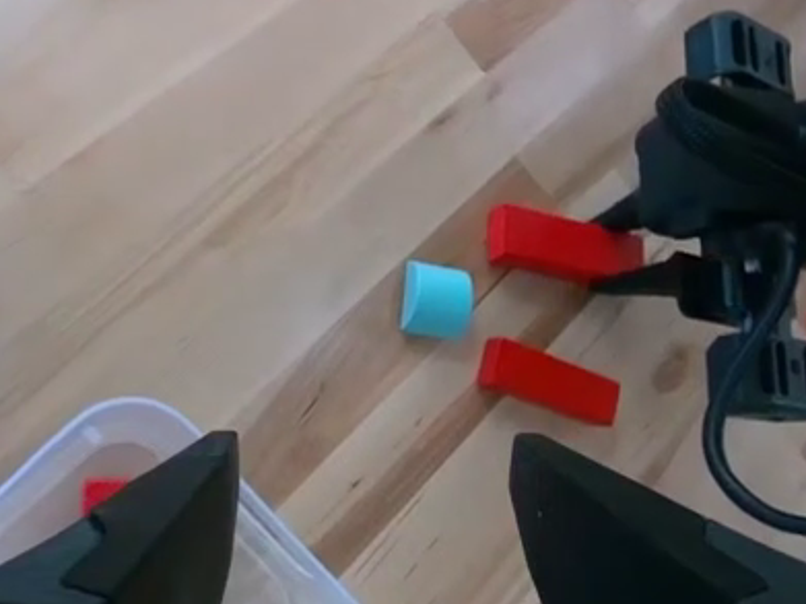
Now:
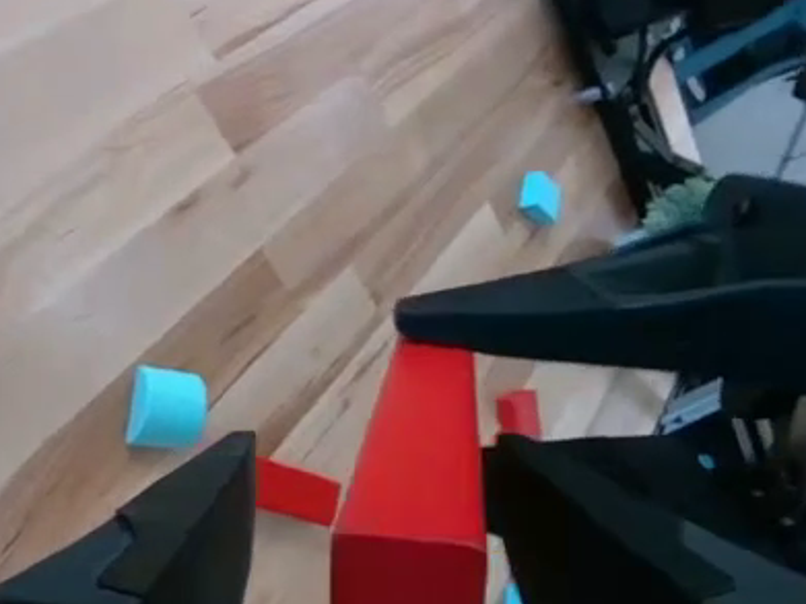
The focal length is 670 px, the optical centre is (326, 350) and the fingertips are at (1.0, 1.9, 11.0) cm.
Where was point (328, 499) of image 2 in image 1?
[609, 398]
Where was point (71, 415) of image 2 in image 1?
[352, 302]
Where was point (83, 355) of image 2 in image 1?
[361, 251]
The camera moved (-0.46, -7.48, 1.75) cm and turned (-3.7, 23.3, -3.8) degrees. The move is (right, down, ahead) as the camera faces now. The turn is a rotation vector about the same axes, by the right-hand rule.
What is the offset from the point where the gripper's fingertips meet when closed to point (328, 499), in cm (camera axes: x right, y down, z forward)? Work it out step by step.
In image 1: (609, 398)
Lens distortion: small
Corrected for the turn = (609, 398) rotated by (3.7, -23.3, 3.8) degrees = (319, 361)
Parallax in y = 361 - 499 = -138 px
Pixels from centre = 361 - 350 = 11 px
Depth = (focal length × move down - pixels from centre × move ahead) / parallax = (670 × (-7.48) - 11 × 1.75) / (-138) = (-5011.6 - 19.25) / (-138) = -5030.85 / (-138) = 36.5 cm
Right of the camera = (x - centre x) × depth / focal length = (328 - 326) × 36.5 / 670 = 0.1 cm
Down from the camera = (y - centre y) × depth / focal length = (499 - 350) × 36.5 / 670 = 8.1 cm
Offset = (right, down, depth) - fingertips = (0.1, 8.1, 36.5) - (1.0, 1.9, 11.0) = (-0.9, 6.2, 25.5) cm
Would closing now pinch that exact spot? no
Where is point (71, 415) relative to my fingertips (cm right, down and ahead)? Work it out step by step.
In image 1: (352, 302)
Lens distortion: small
Corrected for the turn = (352, 302) rotated by (3.7, -23.3, 3.8) degrees = (72, 245)
Parallax in y = 245 - 415 = -170 px
Pixels from centre = 245 - 350 = -105 px
Depth = (focal length × move down - pixels from centre × move ahead) / parallax = (670 × (-7.48) - (-105) × 1.75) / (-170) = (-5011.6 - (-183.75)) / (-170) = -4827.85 / (-170) = 28.4 cm
Right of the camera = (x - centre x) × depth / focal length = (71 - 326) × 28.4 / 670 = -10.8 cm
Down from the camera = (y - centre y) × depth / focal length = (415 - 350) × 28.4 / 670 = 2.8 cm
Offset = (right, down, depth) - fingertips = (-10.8, 2.8, 28.4) - (1.0, 1.9, 11.0) = (-11.8, 0.9, 17.4) cm
Would closing now pinch that exact spot? no
